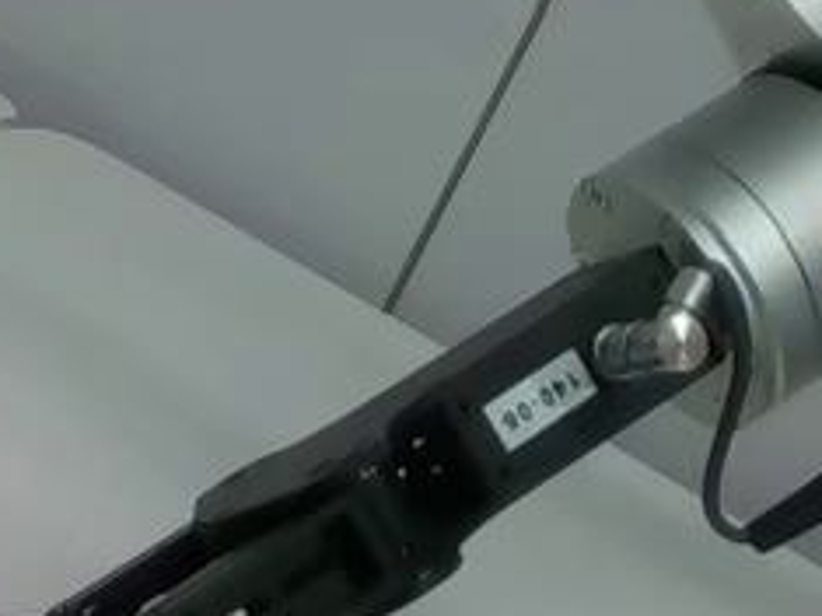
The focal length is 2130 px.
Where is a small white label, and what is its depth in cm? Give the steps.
Position in the image: (536, 404)
Opposite edges: (493, 431), (588, 371)
Span in the image = sqrt((588 - 493)**2 + (431 - 371)**2) = 112 px
True span ~ 2.3 cm
Distance = focal length * true span / span in the image = 2130 * 2.3 / 112 = 43.7 cm
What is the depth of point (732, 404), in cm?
43.1
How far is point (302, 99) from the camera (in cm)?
89.8
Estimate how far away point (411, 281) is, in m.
0.890
